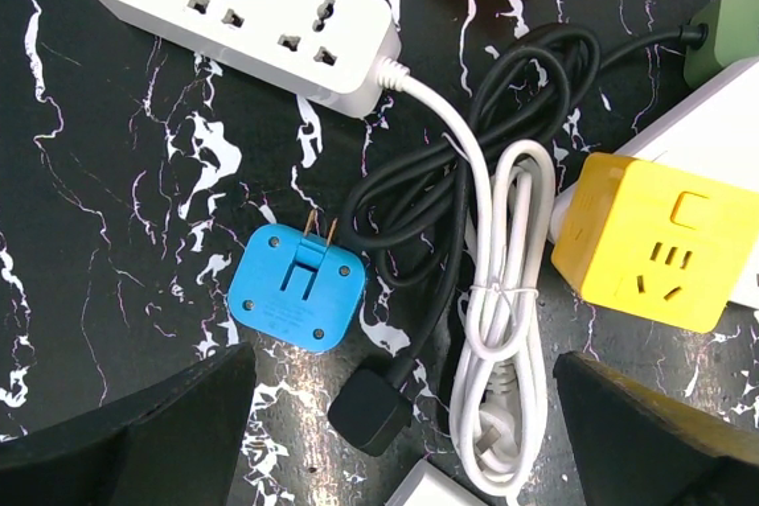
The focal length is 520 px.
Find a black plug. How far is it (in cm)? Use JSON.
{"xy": [370, 412], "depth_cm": 25.8}
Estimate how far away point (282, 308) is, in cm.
27.1
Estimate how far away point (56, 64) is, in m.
0.280
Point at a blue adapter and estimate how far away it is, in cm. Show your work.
Position in the image: (298, 288)
Endpoints: (239, 264), (355, 310)
Size in pixels = √((355 − 239)² + (310 − 264)²) = 125 px
Physical size ≈ 6.5 cm
Distance from the camera = focal length × physical size / size in pixels = 520 × 6.5 / 125 = 27.0 cm
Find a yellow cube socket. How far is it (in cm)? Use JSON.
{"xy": [659, 241], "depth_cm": 19.9}
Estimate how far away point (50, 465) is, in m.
0.064
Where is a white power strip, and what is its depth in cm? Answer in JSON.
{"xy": [243, 21], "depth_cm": 24.5}
